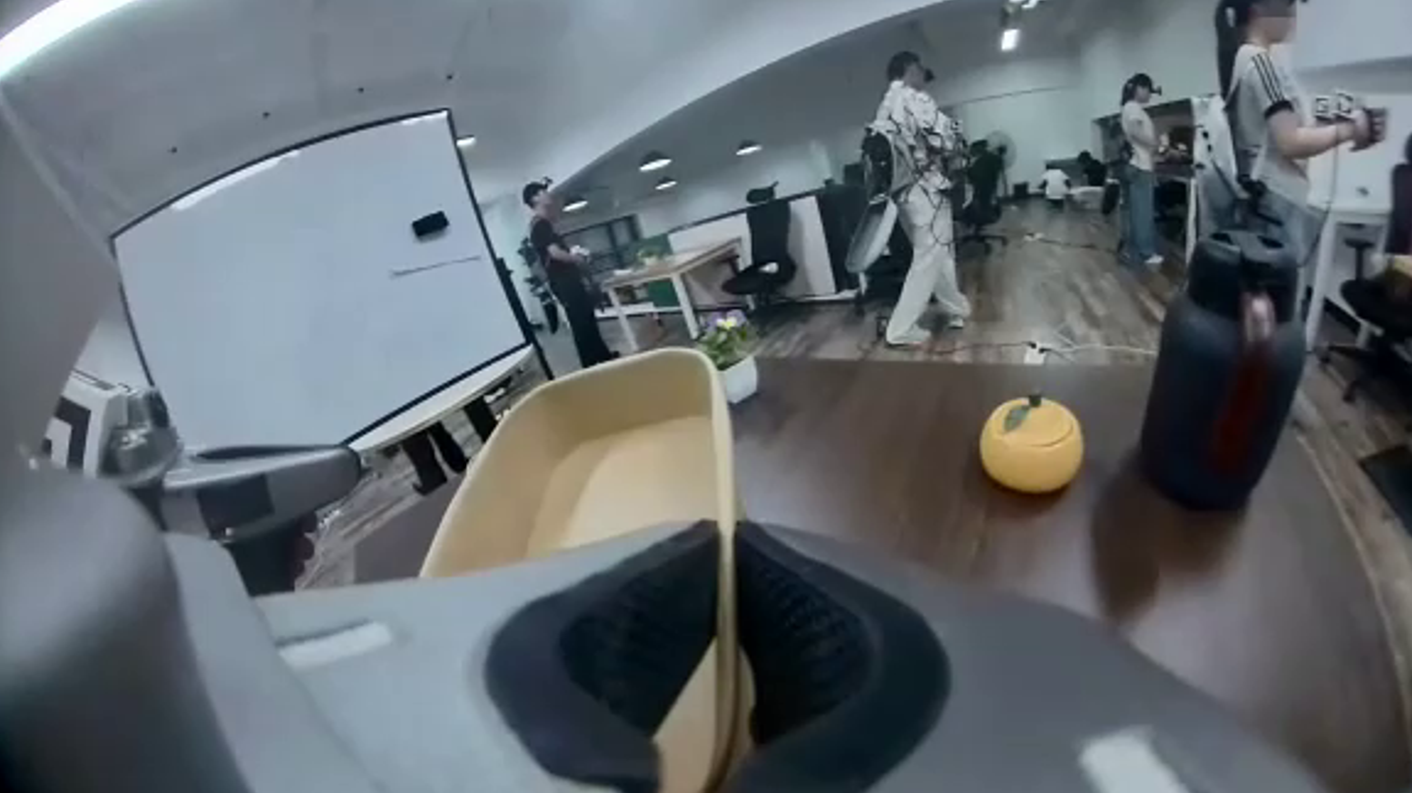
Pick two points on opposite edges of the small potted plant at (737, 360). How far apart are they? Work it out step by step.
Real size ≈ 13.9 cm
Edge pixels: (715, 319), (755, 392)
Size in the image = √((755 − 715)² + (392 − 319)²) = 83 px
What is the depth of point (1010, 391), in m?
0.410
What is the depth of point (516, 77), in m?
3.729
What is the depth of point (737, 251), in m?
3.483
